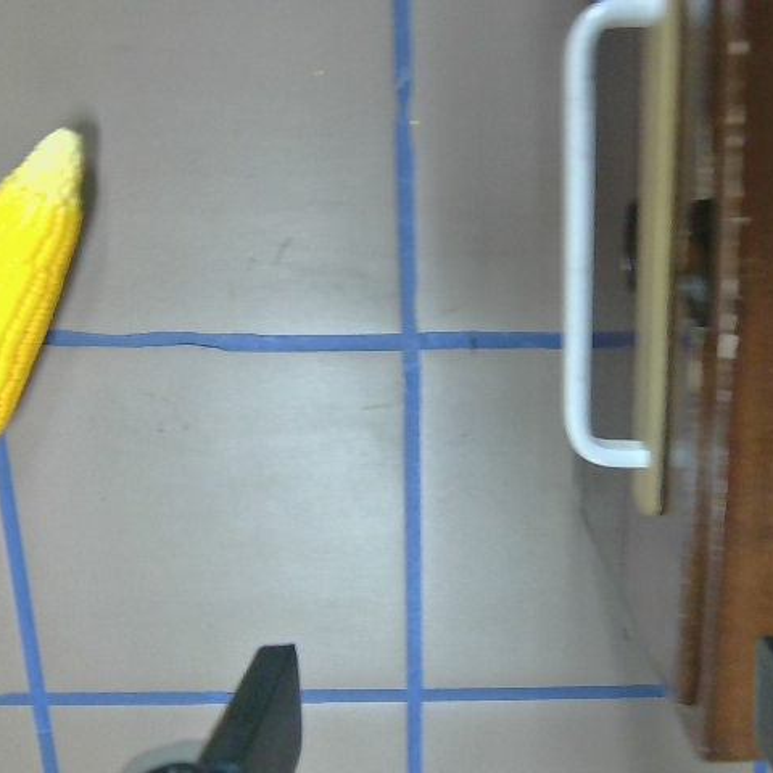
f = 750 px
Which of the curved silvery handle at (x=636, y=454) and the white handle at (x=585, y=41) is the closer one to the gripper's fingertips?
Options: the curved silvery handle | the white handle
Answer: the curved silvery handle
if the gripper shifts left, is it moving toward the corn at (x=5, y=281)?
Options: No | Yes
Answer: Yes
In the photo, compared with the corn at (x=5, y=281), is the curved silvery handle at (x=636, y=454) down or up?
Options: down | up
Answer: down
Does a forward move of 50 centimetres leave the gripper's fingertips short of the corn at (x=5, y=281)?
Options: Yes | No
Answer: No
